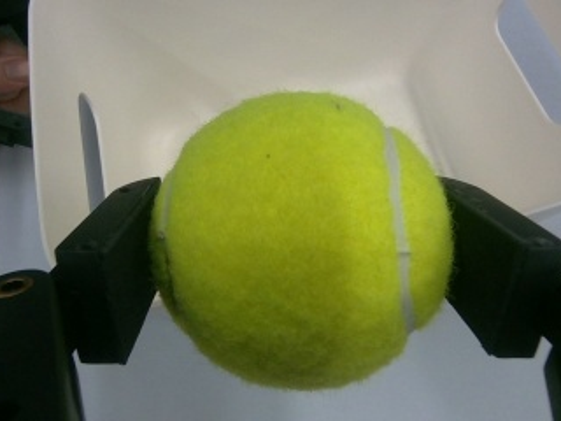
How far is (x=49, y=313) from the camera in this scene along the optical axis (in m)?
0.061

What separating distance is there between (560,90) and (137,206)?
0.392 m

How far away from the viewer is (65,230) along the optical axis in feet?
0.489

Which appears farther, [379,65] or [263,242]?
[379,65]

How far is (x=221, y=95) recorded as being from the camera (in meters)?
0.304

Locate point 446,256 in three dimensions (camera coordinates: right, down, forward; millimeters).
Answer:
(35, 10, 81)

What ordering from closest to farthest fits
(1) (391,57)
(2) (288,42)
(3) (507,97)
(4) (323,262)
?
(4) (323,262) < (3) (507,97) < (2) (288,42) < (1) (391,57)

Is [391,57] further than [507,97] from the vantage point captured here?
Yes

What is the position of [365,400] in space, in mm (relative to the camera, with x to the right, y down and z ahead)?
(56, 125, 252)

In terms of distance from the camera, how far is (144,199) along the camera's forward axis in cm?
8.9

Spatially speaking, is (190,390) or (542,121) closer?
(542,121)

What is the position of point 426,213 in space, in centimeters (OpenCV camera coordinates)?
(2.9, 0.1, 7.7)

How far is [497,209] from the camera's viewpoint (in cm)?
8.5

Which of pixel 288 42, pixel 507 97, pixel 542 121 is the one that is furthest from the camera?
pixel 288 42

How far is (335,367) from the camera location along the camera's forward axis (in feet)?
0.239

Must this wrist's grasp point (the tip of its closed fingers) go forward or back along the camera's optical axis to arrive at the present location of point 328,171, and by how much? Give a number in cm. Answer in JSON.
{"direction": "back", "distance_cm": 4.1}

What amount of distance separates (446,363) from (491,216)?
0.711ft

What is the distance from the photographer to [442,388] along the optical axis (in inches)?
10.05

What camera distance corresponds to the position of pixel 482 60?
25.5 cm

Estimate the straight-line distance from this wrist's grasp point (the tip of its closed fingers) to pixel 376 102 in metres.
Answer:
0.242

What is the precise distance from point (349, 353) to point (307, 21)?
0.253 meters

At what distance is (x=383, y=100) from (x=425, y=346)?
194 millimetres

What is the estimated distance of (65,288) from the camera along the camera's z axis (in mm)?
70

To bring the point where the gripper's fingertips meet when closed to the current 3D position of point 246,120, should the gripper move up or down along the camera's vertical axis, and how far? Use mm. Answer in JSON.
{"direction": "up", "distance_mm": 25}

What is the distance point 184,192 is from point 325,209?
0.094 feet

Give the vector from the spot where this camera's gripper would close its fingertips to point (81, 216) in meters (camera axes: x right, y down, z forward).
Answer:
(-0.092, -0.004, 0.052)

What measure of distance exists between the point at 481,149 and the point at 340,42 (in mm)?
128
